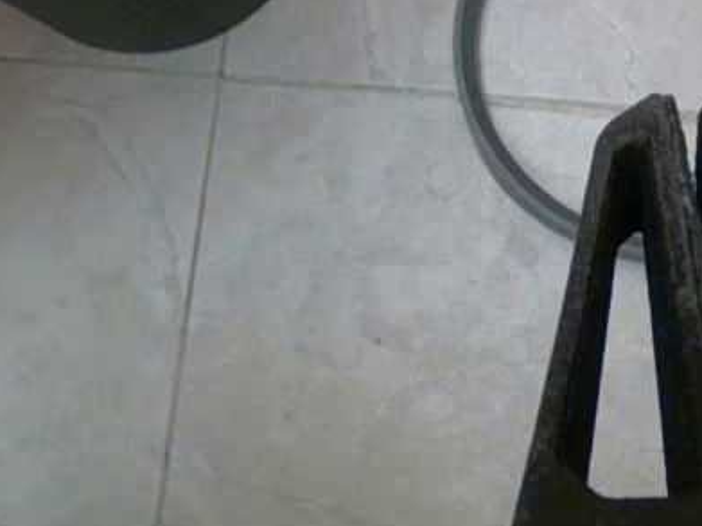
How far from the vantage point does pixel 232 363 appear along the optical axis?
681 millimetres

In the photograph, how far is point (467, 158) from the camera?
665 millimetres

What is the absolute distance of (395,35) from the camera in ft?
2.236

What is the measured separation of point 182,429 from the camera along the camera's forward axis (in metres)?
0.683

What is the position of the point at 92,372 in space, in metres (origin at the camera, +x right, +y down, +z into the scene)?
(-0.140, 0.060, 0.697)

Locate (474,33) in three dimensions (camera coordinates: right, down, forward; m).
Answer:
(0.074, -0.135, 0.668)

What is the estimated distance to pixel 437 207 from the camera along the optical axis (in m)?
0.666

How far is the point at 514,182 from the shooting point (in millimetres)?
651

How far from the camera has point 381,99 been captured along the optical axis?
26.76 inches

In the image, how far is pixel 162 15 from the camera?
25.35 inches

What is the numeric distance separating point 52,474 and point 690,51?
43.4cm

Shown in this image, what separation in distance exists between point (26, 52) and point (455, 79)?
25.6 cm

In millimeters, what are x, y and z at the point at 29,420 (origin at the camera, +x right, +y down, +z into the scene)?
(-173, 87, 702)

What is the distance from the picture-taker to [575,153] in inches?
25.71
